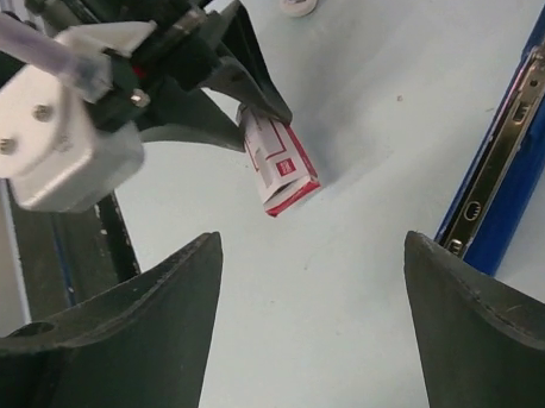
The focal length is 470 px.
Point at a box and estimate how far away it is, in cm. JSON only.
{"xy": [284, 174], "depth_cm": 28.6}
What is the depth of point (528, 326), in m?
0.075
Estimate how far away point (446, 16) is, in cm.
29.5
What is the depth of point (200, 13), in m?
0.202
